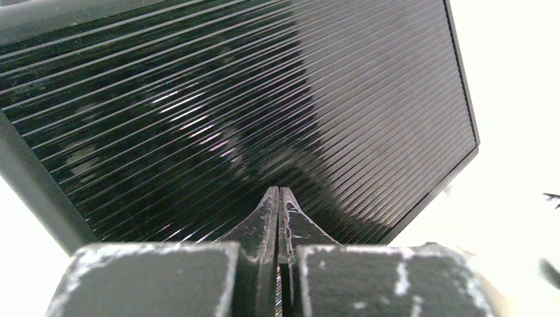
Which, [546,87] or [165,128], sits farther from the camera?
[546,87]

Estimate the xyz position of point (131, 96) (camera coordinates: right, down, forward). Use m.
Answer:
(-0.064, -0.027, 0.120)

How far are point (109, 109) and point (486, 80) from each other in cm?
45.2

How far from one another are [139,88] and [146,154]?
2.9cm

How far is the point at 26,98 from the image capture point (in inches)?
3.95

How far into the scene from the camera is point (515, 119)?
441 mm

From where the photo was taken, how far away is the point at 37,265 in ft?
0.503

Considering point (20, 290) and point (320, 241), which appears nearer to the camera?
point (320, 241)

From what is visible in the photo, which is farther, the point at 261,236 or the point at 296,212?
the point at 296,212

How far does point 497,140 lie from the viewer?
1.361ft

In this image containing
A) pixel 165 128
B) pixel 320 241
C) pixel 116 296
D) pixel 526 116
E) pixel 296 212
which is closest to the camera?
pixel 116 296

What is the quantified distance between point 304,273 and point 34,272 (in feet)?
0.622

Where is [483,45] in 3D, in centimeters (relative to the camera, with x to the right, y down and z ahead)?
(27.0, -15.3, 37.5)

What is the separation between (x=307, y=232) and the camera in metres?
0.088

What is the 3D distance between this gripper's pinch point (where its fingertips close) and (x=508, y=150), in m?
0.455

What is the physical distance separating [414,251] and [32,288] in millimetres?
205

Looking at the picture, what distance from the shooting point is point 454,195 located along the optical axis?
14.38 inches

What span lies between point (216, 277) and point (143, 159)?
0.353 feet

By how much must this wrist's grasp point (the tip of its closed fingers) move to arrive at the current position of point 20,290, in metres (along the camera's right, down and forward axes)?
(-0.140, 0.053, 0.004)

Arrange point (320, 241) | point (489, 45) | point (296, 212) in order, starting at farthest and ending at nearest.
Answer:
point (489, 45)
point (296, 212)
point (320, 241)

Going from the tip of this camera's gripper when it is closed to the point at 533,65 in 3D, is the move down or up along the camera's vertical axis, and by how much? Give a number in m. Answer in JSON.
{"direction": "up", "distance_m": 0.172}

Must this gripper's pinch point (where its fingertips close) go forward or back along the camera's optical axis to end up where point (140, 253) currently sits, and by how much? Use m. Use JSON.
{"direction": "back", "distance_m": 0.116}

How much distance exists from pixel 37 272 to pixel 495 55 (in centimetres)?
53.5

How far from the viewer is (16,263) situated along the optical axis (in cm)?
15.1

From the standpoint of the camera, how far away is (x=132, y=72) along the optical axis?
0.393 feet

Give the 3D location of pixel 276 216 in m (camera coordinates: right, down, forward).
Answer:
(-0.002, 0.021, 0.104)

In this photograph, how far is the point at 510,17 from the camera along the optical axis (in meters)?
0.405
